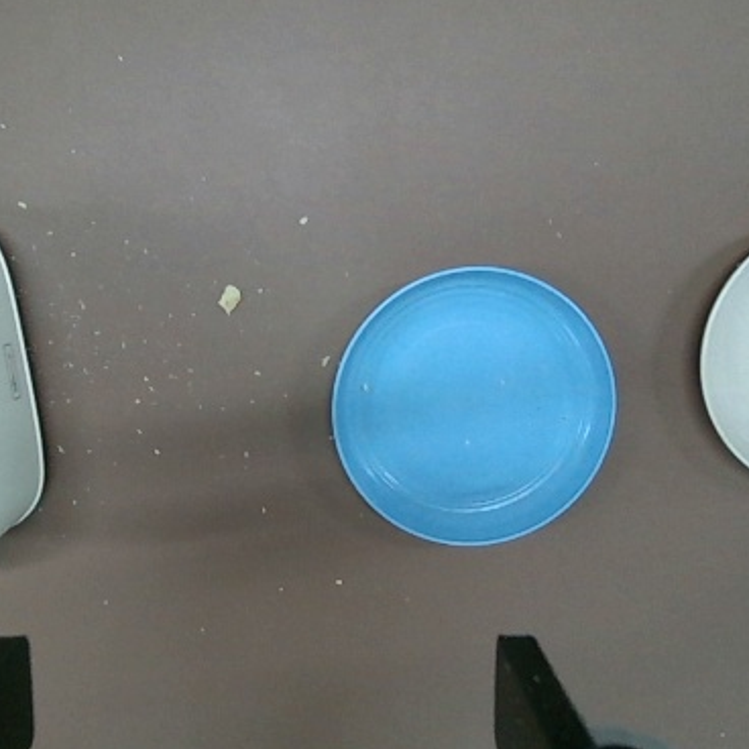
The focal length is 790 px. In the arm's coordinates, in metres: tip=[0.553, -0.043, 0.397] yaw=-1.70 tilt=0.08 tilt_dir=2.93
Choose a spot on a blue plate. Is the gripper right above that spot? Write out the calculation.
Blue plate: at (475, 397)
Going straight down, the gripper lands at: (305, 344)
Offset right in the picture ≈ 0.120 m
Offset up in the picture ≈ -0.041 m
Picture right, in the arm's axes = (cos(yaw), sin(yaw)) = (cos(-1.70), sin(-1.70)) = (-0.129, -0.992)
Picture up, in the arm's axes = (-sin(yaw), cos(yaw)) = (0.992, -0.129)
Move = offset right × picture right + offset up × picture up = 0.120 × (-0.129, -0.992) + (-0.041) × (0.992, -0.129) = (-0.056, -0.114) m
Target = tip + move = (0.553, -0.043) + (-0.056, -0.114) = (0.497, -0.157) m
Distance to move = √((-0.056)² + (-0.114)²) = 0.127 m
Lined up (within 0.02 m)? 0.127 ≥ 0.02, so no
